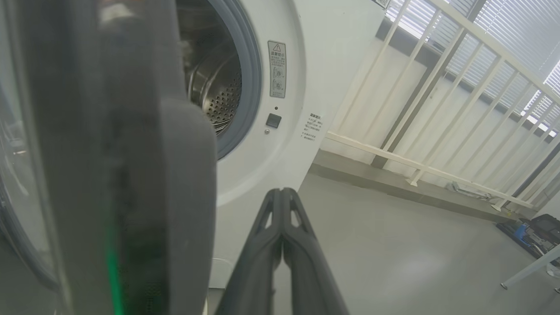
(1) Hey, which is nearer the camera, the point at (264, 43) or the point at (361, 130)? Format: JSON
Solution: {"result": "point at (264, 43)"}
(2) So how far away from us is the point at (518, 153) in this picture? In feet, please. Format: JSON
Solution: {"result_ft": 5.3}
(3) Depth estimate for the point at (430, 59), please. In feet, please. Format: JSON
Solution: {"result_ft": 4.5}
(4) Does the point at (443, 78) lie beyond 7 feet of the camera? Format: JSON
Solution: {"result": false}
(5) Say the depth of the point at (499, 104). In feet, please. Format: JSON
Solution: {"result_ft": 4.7}
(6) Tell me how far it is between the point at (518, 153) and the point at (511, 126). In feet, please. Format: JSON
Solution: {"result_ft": 0.8}
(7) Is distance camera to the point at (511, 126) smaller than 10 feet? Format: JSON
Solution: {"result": true}
